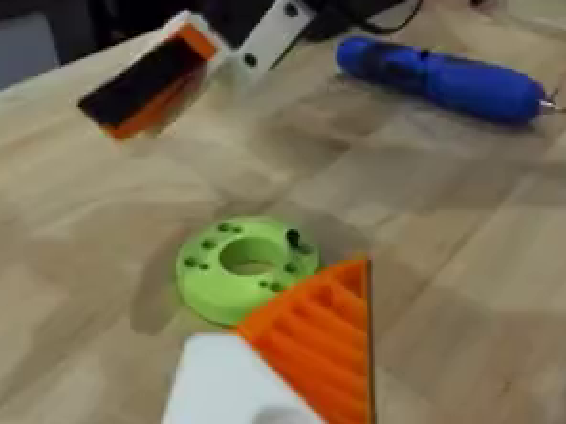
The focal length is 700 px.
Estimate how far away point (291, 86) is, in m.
0.68
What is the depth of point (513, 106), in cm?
60.4
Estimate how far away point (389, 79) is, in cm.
66.6
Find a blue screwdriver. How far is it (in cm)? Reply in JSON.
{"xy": [486, 90], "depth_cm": 61.0}
